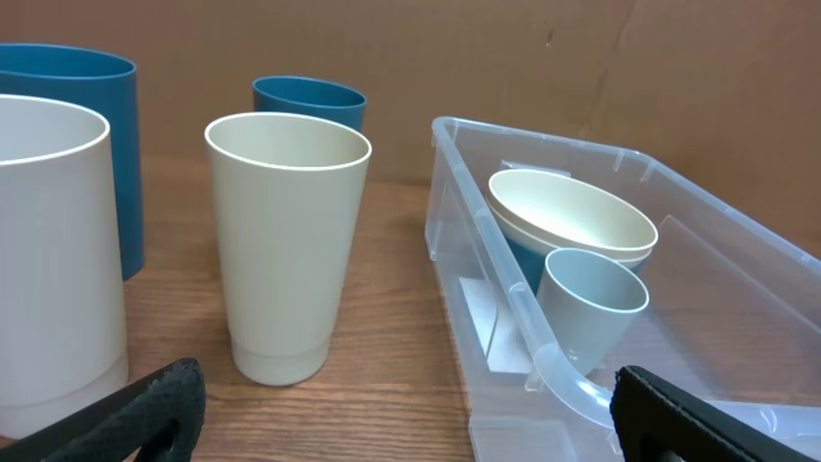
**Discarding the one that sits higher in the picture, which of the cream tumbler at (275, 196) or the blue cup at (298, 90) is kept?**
the cream tumbler

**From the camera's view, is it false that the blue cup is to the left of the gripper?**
no

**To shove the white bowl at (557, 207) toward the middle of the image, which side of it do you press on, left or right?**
right

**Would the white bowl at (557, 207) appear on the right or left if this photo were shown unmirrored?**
right

